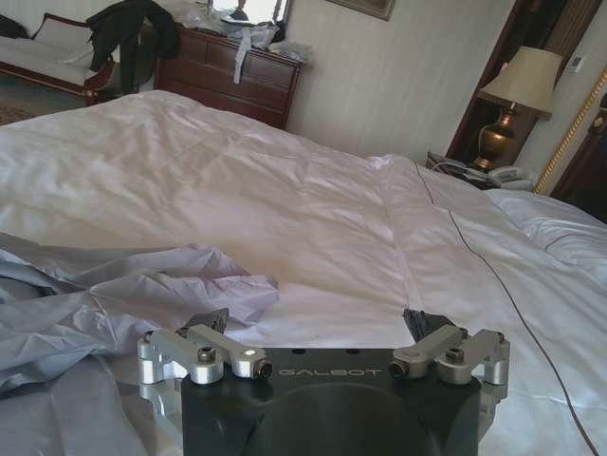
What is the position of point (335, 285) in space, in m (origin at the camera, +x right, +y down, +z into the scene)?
(0.067, 0.101, 0.683)

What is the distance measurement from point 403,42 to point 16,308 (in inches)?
142.25

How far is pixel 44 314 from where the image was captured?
0.37 metres

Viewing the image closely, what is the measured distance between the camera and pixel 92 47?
2.89m

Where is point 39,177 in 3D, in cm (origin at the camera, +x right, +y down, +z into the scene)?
(-52.0, -10.6, 73.7)

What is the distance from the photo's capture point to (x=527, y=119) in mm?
2335

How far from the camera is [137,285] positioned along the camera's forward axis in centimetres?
45.6

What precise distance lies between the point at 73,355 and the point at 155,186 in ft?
1.78

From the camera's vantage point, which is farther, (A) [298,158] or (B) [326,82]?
(B) [326,82]

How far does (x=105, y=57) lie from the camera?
2.76 metres

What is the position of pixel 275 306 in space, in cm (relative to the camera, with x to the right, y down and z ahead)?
(-3.7, 12.0, 58.5)

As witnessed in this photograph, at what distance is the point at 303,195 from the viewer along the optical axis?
1070 millimetres

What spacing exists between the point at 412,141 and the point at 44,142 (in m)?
3.34

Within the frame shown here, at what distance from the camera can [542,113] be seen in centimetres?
209.6

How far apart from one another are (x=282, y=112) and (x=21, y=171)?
2591mm

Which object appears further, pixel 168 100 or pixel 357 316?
pixel 168 100

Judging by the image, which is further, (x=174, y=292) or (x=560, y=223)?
(x=560, y=223)

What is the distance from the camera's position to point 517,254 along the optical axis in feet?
2.96

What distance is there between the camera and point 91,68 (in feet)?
9.32

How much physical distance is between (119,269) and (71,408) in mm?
229

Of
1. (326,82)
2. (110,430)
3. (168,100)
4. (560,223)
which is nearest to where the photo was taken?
(110,430)

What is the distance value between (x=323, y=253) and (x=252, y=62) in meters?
2.65

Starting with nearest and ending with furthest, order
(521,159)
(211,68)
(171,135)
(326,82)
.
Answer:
(171,135) < (521,159) < (211,68) < (326,82)
